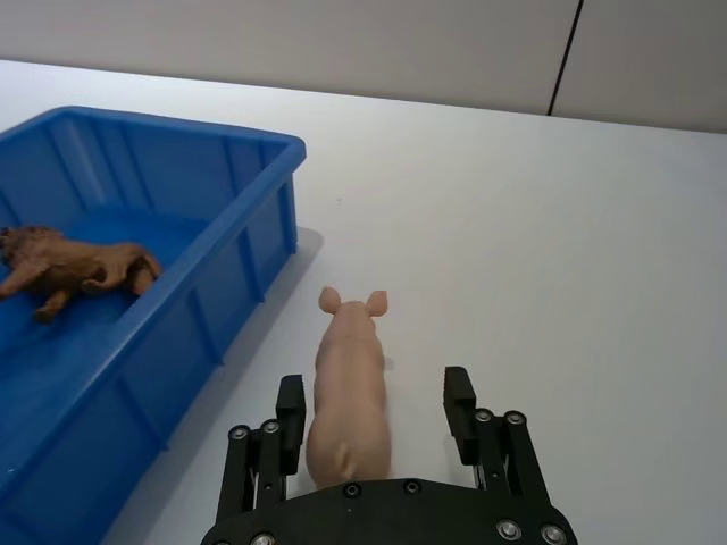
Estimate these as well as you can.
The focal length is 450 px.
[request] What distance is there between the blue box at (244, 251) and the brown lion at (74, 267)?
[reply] ~9.7cm
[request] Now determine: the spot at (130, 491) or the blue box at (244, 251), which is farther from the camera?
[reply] the blue box at (244, 251)
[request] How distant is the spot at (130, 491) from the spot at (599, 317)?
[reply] ~25.4cm
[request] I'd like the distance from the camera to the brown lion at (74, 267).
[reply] ~24.2cm
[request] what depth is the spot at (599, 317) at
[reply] ~26.0cm
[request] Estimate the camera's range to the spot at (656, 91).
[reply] ~44.5cm
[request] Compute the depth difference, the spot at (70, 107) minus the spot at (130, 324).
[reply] ~13.9cm
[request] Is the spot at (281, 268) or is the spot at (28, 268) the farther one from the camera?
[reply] the spot at (281, 268)
